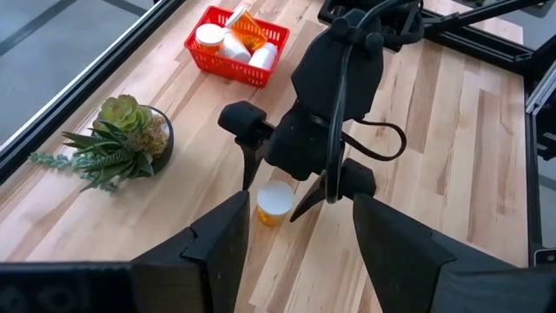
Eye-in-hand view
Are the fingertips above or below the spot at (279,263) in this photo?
above
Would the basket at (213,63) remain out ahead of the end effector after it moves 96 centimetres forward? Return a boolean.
false
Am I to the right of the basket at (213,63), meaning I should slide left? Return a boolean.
true
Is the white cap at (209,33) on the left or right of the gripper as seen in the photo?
left
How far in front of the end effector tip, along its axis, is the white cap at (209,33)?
approx. 391 millimetres
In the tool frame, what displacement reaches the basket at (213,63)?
left by 124 millimetres; up by 44 millimetres; forward by 404 millimetres
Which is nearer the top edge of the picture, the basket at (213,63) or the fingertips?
the basket at (213,63)
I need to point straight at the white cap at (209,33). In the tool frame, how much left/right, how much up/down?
left by 123 millimetres; up by 91 millimetres
